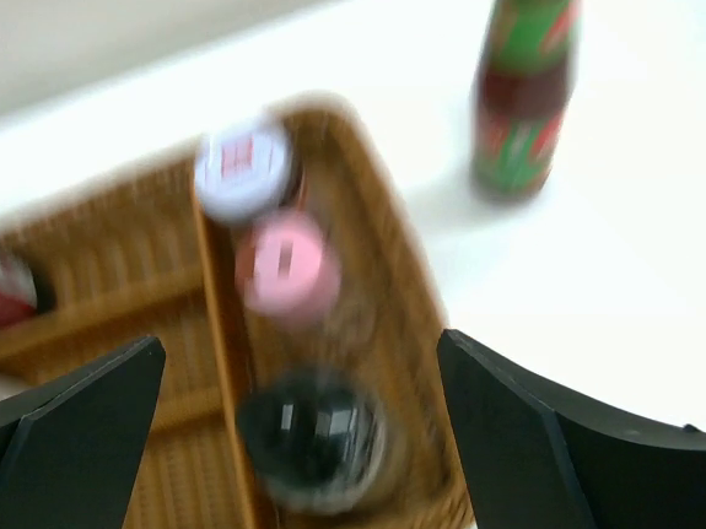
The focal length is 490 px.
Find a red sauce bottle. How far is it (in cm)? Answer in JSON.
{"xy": [522, 93], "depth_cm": 24.8}
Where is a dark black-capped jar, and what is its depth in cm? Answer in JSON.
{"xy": [311, 437], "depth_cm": 19.7}
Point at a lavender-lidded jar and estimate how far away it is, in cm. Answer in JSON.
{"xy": [242, 167], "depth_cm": 28.8}
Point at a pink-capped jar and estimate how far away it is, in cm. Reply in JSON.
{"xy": [286, 263], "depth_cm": 23.4}
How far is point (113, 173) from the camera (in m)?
0.459
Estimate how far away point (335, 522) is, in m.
0.287
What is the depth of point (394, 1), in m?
0.446
